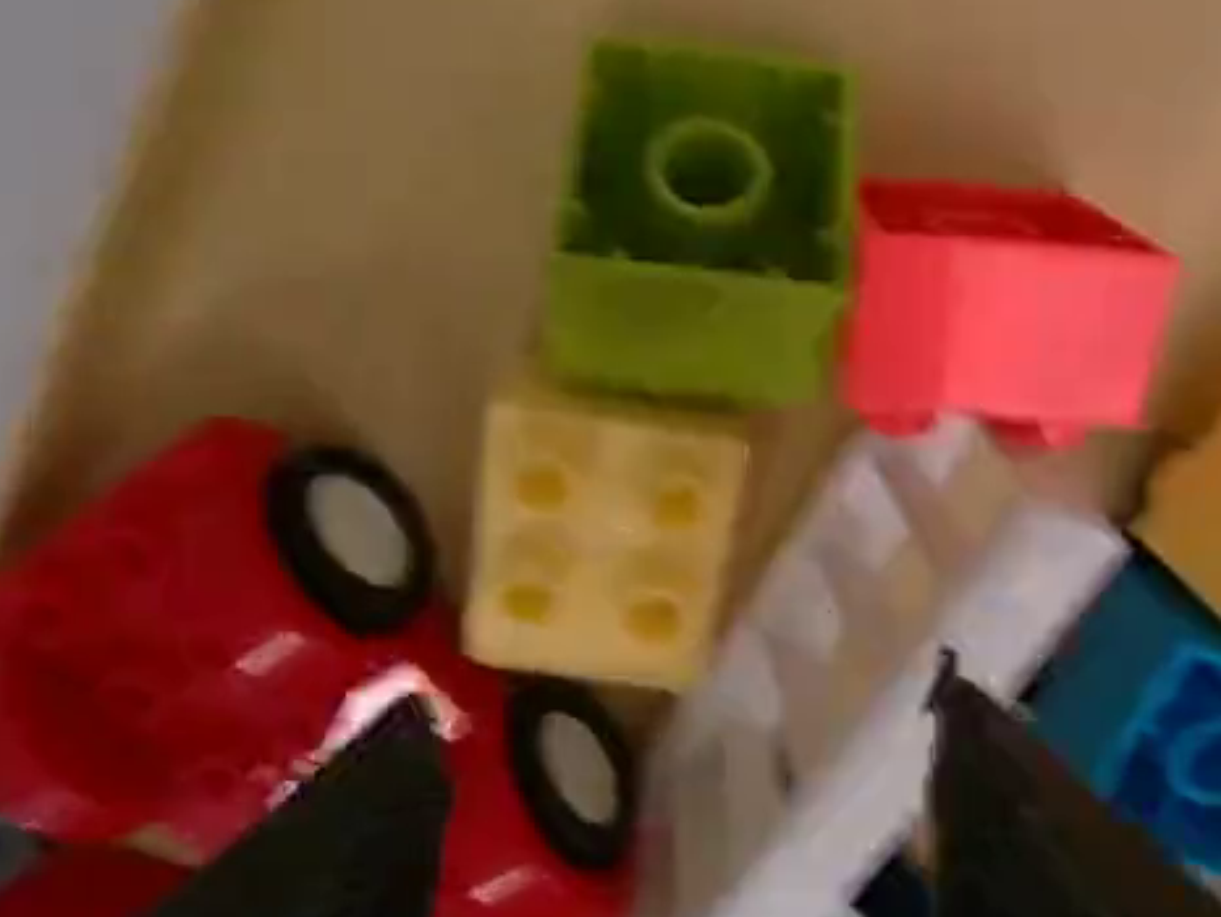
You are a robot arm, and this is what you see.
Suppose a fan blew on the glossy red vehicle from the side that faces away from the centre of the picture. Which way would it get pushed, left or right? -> right
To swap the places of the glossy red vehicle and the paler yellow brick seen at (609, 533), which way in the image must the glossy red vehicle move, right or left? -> right
